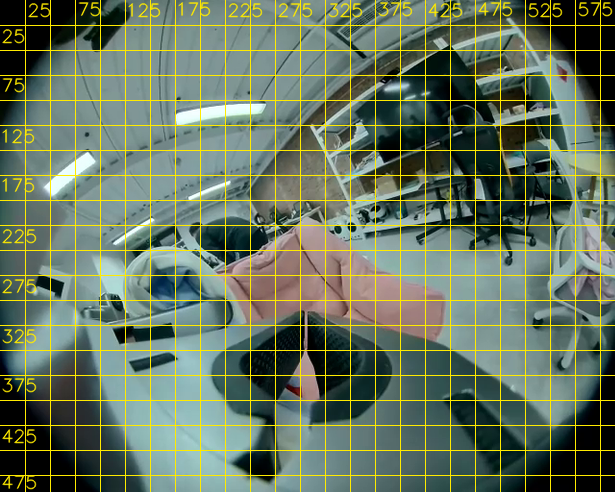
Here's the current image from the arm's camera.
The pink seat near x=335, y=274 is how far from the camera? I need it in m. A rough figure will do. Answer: 0.6
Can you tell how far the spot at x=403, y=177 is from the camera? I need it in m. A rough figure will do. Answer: 1.9
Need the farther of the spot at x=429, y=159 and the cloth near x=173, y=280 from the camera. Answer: spot at x=429, y=159
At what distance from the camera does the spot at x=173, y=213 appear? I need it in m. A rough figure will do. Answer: 3.4
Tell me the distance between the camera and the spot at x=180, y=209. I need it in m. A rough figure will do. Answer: 3.5
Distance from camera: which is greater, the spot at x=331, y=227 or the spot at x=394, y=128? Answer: spot at x=331, y=227
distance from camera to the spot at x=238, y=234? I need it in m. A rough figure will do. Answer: 1.3
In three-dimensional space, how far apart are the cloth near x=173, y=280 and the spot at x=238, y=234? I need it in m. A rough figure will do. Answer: 1.3
